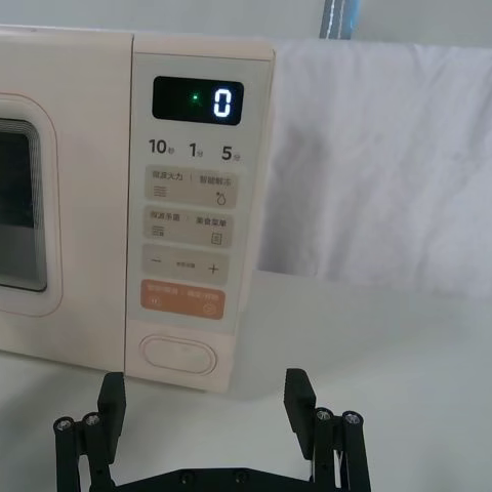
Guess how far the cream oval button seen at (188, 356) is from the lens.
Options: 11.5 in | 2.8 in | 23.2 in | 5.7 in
11.5 in
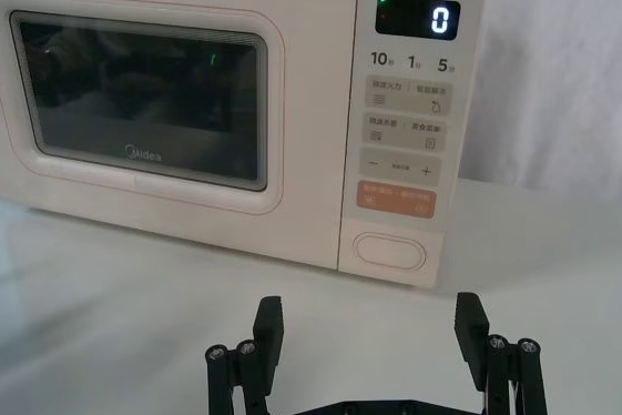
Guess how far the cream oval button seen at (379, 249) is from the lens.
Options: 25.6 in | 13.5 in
13.5 in
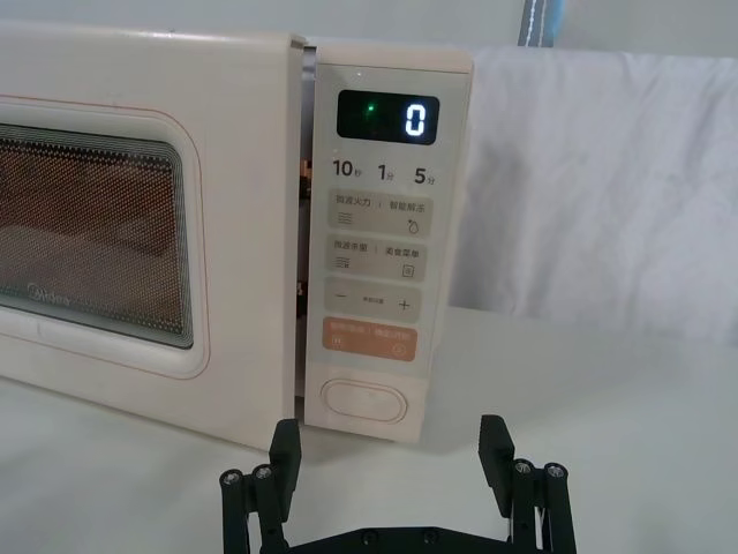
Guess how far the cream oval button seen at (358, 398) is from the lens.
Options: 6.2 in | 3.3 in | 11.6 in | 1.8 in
11.6 in
